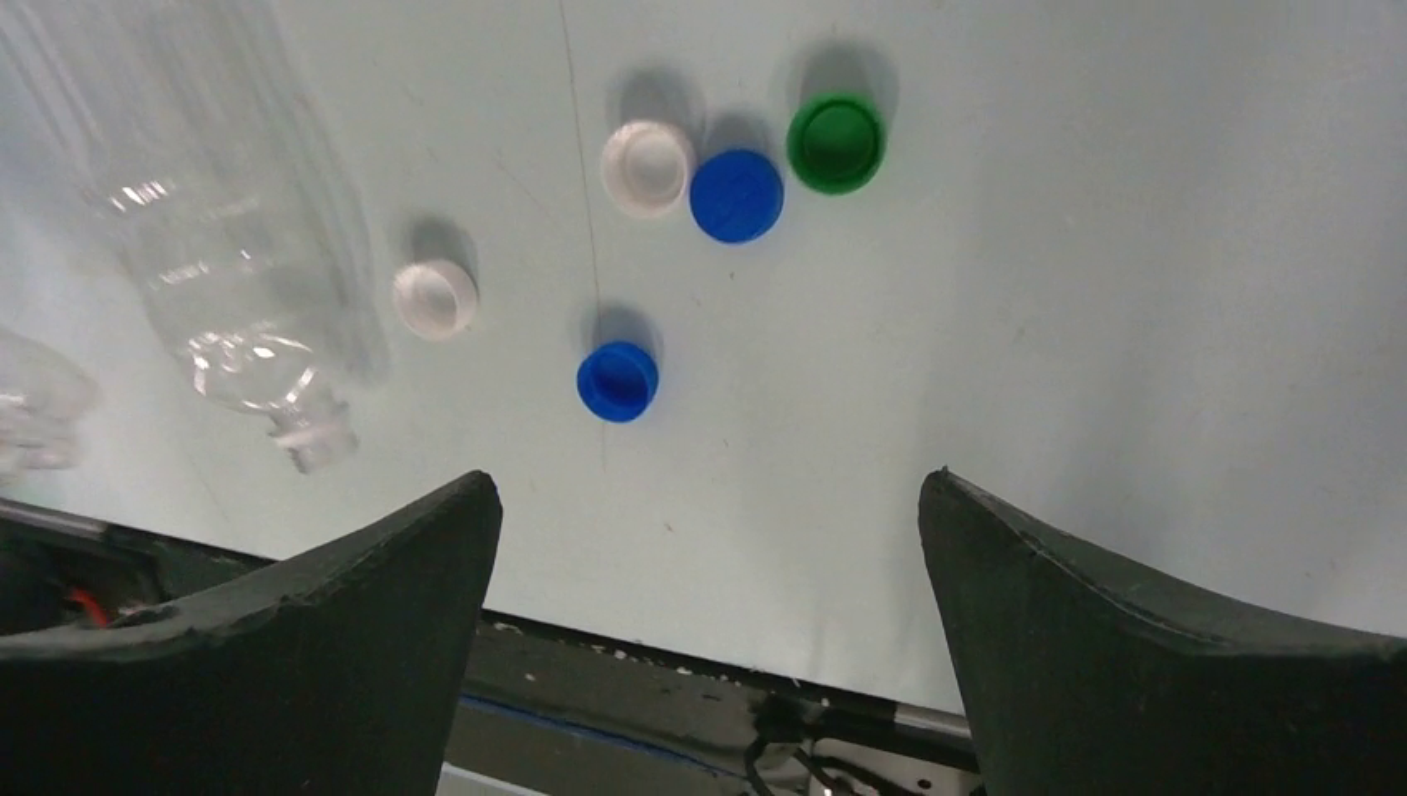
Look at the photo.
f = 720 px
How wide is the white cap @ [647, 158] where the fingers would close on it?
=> 3.2 centimeters
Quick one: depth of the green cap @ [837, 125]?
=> 22.2 centimeters
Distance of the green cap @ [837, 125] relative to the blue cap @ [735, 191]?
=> 3.8 centimeters
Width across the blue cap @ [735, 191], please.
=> 3.0 centimeters
